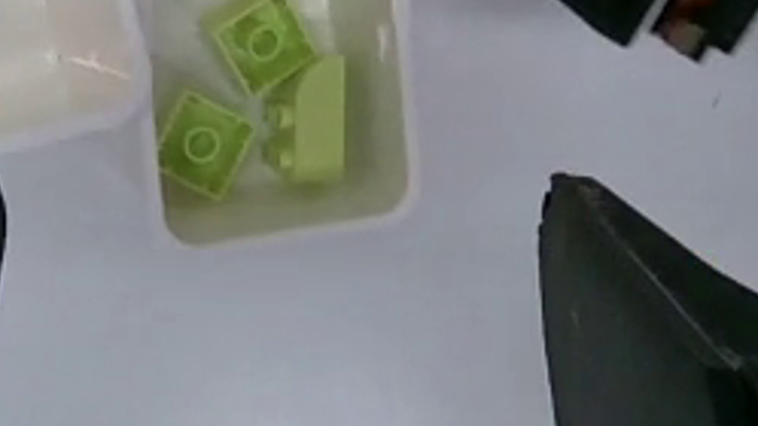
<question>Which side of centre, left or right, is the only one the lime green brick located at 208,138 is absent from?</question>
<answer>right</answer>
<question>Looking at a transparency of this image from the side where it reads correctly, is the lime green brick located at 208,138 to the left or right?</question>
<answer>left</answer>
